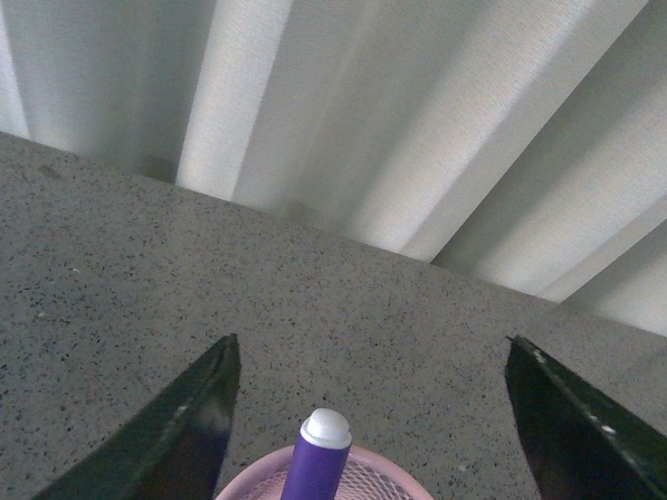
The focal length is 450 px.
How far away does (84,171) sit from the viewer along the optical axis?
315mm

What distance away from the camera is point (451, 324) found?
36.3 centimetres

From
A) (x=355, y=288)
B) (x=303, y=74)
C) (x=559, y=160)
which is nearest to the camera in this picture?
(x=303, y=74)

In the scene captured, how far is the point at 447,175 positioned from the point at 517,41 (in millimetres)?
98

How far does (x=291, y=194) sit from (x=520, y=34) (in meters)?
0.205

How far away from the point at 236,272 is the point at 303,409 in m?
0.105

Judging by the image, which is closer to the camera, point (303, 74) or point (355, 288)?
point (303, 74)

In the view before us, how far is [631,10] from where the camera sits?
25.8 cm

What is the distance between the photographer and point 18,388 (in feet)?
0.661

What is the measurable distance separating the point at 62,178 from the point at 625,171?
1.341 ft

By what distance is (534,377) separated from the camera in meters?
0.087

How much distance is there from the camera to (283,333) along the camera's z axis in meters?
0.286

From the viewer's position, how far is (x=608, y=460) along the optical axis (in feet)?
0.222

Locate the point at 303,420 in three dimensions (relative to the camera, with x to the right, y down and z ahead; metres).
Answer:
(-0.017, 0.096, 0.250)

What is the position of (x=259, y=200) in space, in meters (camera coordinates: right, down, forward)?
(-0.060, -0.040, 0.365)

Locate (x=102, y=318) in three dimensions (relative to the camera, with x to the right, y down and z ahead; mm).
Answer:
(-127, 38, 243)

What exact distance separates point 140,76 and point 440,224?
255 mm

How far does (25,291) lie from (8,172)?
0.327 feet

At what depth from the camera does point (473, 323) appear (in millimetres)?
374

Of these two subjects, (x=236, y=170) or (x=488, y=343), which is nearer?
(x=236, y=170)

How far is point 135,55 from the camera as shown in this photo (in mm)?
301

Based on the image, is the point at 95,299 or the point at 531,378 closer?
the point at 531,378

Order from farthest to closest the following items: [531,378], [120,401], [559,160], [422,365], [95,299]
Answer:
[559,160]
[422,365]
[95,299]
[120,401]
[531,378]
